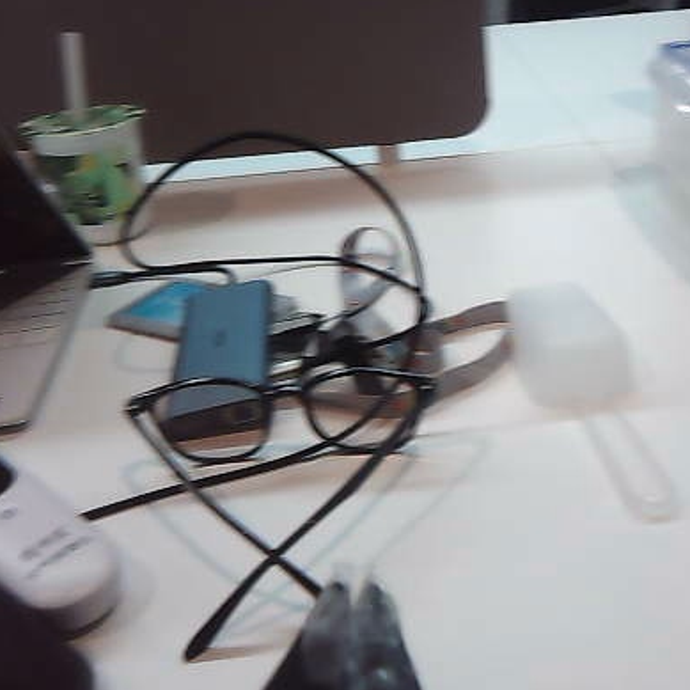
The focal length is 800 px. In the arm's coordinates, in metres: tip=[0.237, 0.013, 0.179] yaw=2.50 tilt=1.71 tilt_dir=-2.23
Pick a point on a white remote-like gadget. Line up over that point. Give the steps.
White remote-like gadget: at (7, 517)
Spot straight below the gripper: below the image
Offset right in the image ≈ -0.179 m
Offset up in the image ≈ 0.183 m
Image right, in the arm's axes = (cos(yaw), sin(yaw)) = (cos(2.50), sin(2.50)) = (-0.801, 0.598)
Image up, in the arm's axes = (-sin(yaw), cos(yaw)) = (-0.598, -0.801)
Move = offset right * image right + offset up * image up = -0.179 * (-0.801, 0.598) + 0.183 * (-0.598, -0.801) = (0.034, -0.254) m
Target = tip + move = (0.237, 0.013) + (0.034, -0.254) = (0.271, -0.241) m
Length of the move = sqrt(0.034^2 + (-0.254)^2) = 0.256 m
Lined up before the move (within 0.02 m)? 0.256 >= 0.02, so no
